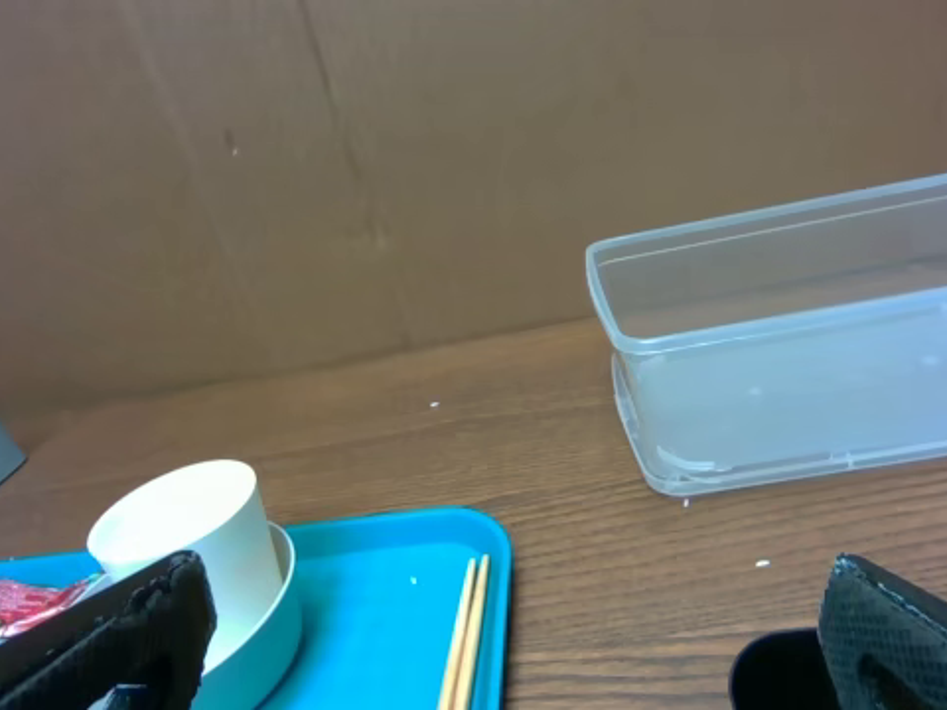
the chopstick located at [464, 649] left-right relation to gripper ... left
camera-to-white cup located at [196, 511] distance ... 0.31 m
fingertip approach offset of the chopstick located at [464, 649] ... 0.14 m
the white cup located at [196, 511] lateral position vs fingertips ... left by 0.16 m
L/R of the teal tray located at [381, 568] w.r.t. gripper ... left
Fingers up or down in cam image for the chopstick located at [464, 649] ... down
